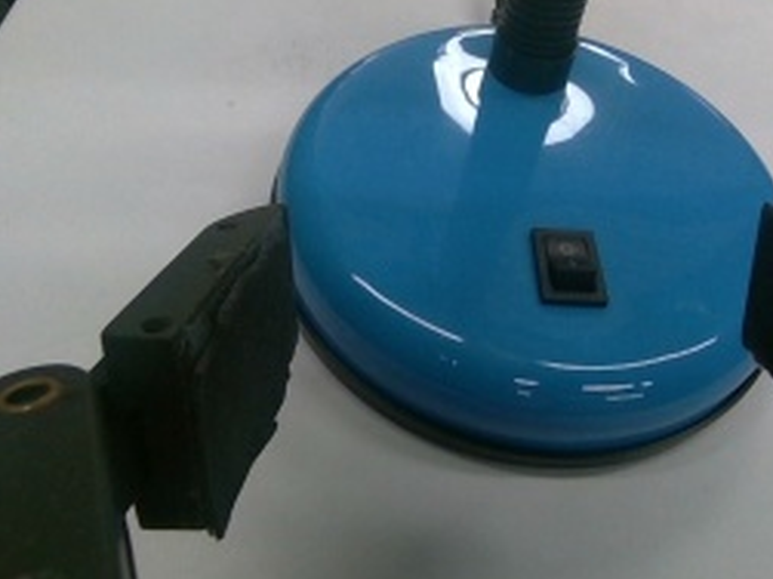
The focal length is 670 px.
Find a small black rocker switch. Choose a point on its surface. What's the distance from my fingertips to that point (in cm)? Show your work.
Where the fingertips would meet: pixel (512, 249), depth ≈ 11.2 cm
Small black rocker switch: pixel (568, 266), depth ≈ 15.2 cm
Forward = object depth − fingertip depth = 15.2 − 11.2 = 4.0 cm
Right of the fingertips ≈ 1.6 cm
Down from the fingertips ≈ 0.5 cm
Total distance = √(forward² + right² + down²) = √(4.0² + 1.6² + 0.5²) = 4.3 cm
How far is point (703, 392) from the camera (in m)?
0.148
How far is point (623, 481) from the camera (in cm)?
14.8
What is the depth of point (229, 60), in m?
0.226
